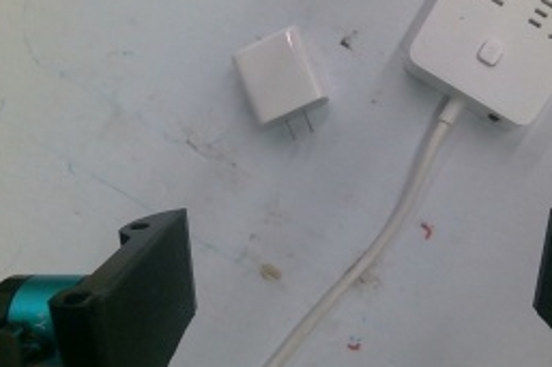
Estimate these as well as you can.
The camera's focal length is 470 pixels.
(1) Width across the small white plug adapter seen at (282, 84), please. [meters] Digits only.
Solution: 0.043
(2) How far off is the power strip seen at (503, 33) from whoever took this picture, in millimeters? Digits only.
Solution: 270
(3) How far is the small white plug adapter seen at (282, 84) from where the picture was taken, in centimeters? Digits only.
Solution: 28.9
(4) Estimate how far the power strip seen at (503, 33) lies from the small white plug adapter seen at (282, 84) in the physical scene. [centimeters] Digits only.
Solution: 13.4
